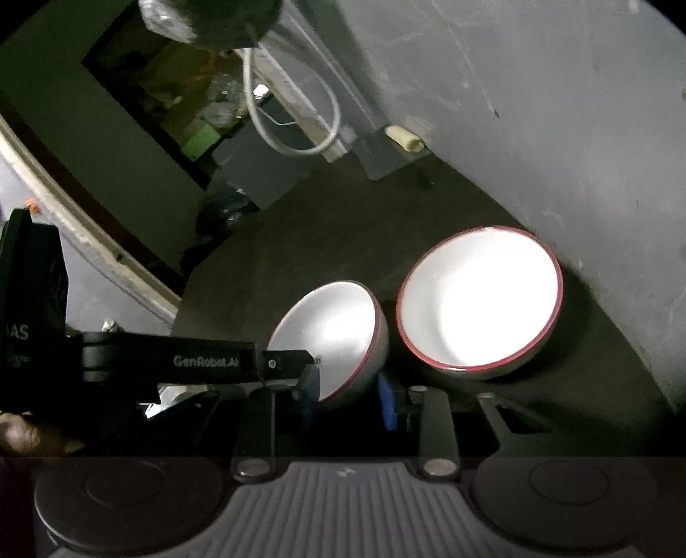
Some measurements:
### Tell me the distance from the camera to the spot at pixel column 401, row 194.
11.1 in

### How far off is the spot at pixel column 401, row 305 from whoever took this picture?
6.0 in

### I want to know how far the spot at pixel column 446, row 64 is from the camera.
5.3 in

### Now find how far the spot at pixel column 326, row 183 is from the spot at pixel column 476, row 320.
13.6 in

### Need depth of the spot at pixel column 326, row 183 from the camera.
16.4 in

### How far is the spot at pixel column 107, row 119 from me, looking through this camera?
48.8 in

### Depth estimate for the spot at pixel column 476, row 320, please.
5.0 in

